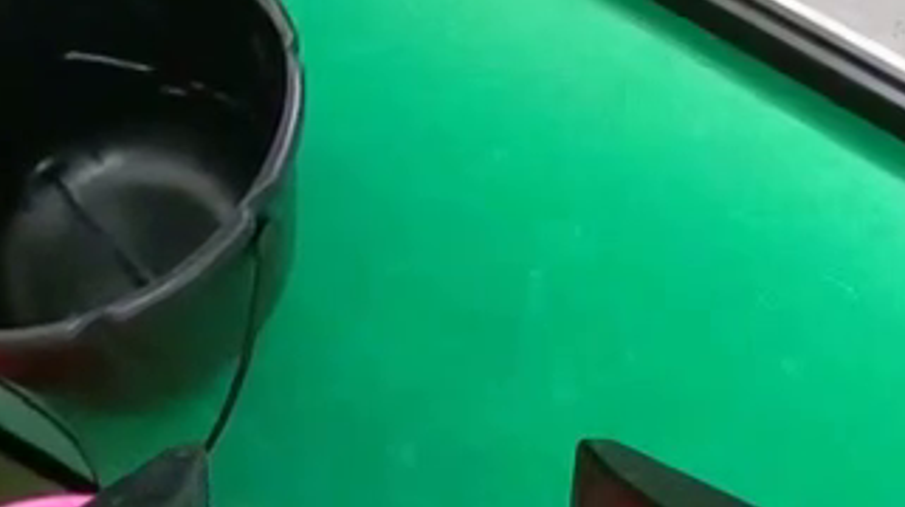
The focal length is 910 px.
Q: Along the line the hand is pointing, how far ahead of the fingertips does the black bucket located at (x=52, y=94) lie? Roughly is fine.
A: Around 32 cm forward.
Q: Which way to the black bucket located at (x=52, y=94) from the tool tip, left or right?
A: Left, that's it.
